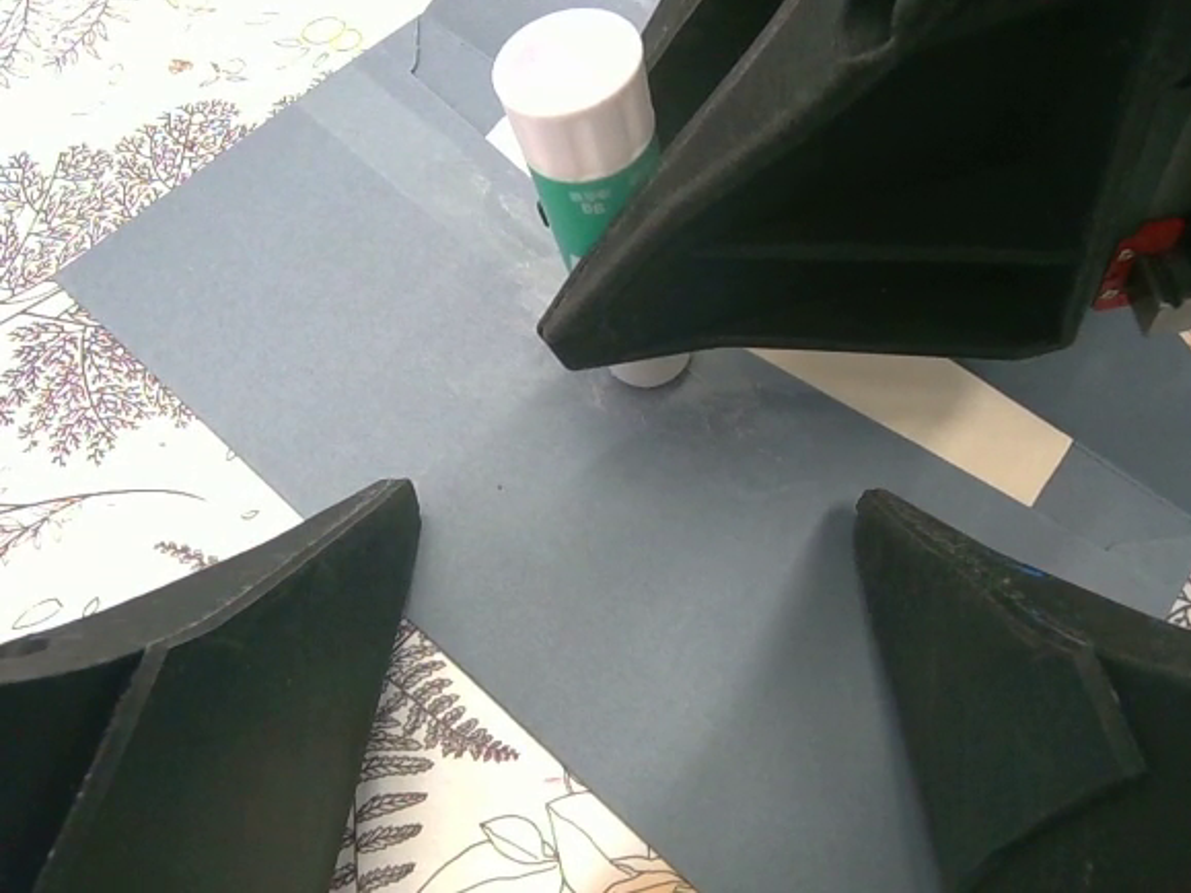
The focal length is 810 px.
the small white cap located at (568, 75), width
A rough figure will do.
Around 2cm across.
